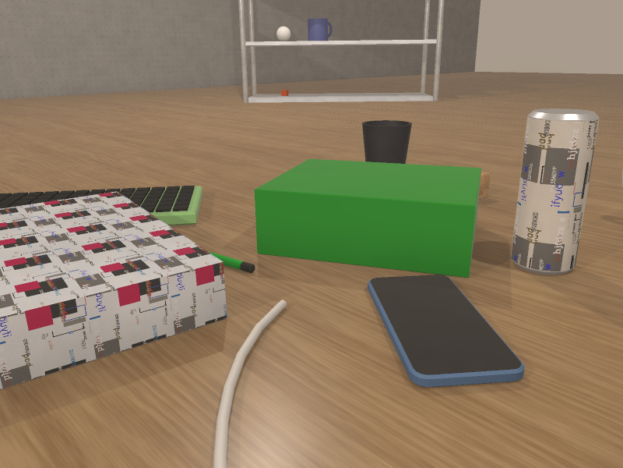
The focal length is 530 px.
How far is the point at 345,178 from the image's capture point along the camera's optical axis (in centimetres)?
52.1

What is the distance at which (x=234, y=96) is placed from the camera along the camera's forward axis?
7.930 feet

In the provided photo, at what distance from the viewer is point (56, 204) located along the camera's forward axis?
20.04 inches

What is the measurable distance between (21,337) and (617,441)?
321mm

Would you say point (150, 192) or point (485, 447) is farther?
point (150, 192)

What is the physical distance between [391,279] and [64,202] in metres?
0.328

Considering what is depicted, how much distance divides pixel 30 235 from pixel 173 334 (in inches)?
6.35

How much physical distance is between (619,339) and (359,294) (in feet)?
0.592

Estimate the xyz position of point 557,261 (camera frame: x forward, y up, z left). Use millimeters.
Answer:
(440, -23, -206)

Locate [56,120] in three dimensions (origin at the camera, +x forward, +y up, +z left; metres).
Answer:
(1.578, 0.340, 0.764)

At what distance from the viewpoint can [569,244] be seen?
43.7 centimetres

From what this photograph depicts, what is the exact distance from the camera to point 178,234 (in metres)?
0.421

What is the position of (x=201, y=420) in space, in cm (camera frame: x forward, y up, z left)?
(27.5, -9.7, 5.8)

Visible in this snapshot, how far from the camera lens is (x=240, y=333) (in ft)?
1.183

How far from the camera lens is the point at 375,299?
39.3 centimetres

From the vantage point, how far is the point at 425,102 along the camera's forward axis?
2009 mm

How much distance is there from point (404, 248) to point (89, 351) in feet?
0.851

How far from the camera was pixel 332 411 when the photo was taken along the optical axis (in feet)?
0.921

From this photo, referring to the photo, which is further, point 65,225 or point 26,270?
point 65,225

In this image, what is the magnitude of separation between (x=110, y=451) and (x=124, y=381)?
58mm

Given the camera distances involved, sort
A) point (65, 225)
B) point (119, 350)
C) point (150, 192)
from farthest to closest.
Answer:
point (150, 192) → point (65, 225) → point (119, 350)

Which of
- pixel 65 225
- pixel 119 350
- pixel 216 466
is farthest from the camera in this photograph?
pixel 65 225

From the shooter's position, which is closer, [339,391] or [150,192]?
[339,391]
